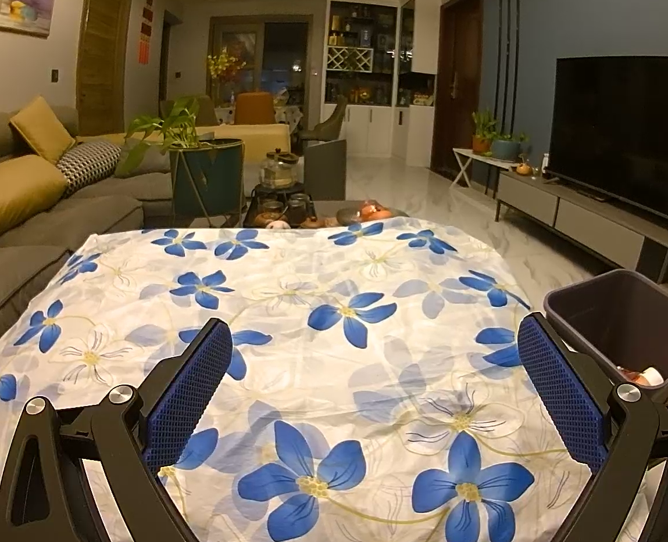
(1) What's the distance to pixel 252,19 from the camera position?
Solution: Around 4189 millimetres.
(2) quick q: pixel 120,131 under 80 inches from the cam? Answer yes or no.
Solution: no
